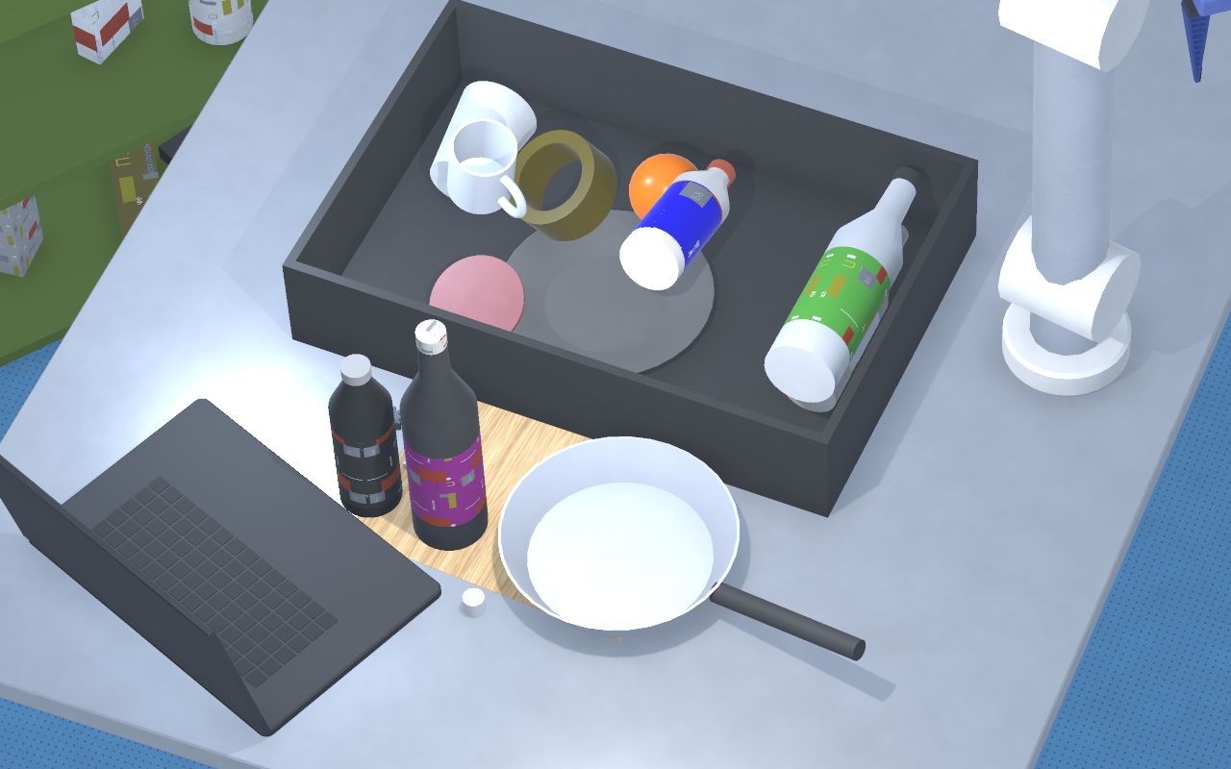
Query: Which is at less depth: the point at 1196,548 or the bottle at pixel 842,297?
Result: bottle at pixel 842,297
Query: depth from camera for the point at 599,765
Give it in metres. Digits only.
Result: 4.90
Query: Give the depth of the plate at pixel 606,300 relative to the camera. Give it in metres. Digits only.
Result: 5.25
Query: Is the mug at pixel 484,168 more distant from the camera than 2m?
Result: Yes
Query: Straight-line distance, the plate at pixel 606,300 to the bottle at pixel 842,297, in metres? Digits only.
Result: 0.30
